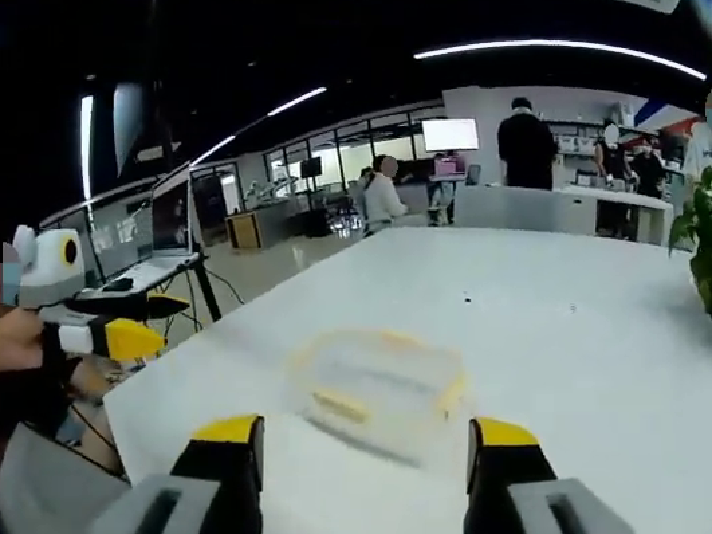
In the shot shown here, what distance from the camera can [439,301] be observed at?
52.8 cm

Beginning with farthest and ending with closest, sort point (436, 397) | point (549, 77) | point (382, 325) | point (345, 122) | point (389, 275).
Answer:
point (345, 122)
point (549, 77)
point (389, 275)
point (382, 325)
point (436, 397)

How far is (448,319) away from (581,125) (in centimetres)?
389.5

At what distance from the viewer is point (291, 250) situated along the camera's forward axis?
3875 mm

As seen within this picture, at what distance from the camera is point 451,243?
88.8 centimetres

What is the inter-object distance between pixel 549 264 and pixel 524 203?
382 millimetres

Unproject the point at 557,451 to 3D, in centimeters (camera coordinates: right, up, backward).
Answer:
(19.6, -17.6, -17.7)

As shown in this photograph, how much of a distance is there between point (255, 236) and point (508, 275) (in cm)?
434.0

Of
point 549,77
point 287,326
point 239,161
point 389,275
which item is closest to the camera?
point 287,326

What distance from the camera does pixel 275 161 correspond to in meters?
5.17

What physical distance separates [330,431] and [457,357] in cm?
19.9

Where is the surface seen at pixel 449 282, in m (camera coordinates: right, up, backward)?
(0.208, -0.033, -0.602)

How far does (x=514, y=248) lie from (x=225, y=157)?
19.151ft

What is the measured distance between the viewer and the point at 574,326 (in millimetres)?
352

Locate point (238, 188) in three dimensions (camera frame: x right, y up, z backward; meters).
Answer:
(-2.359, 1.594, -5.162)

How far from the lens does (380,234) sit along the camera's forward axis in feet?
3.77

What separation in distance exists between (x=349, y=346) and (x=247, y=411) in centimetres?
18.7

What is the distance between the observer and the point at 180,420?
0.30 meters

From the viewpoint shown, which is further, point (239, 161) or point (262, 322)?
point (239, 161)

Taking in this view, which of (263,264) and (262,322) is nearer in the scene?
(262,322)

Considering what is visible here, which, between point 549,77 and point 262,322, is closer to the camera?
point 262,322

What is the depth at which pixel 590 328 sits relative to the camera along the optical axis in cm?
33.6

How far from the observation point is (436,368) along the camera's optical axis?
34.7cm
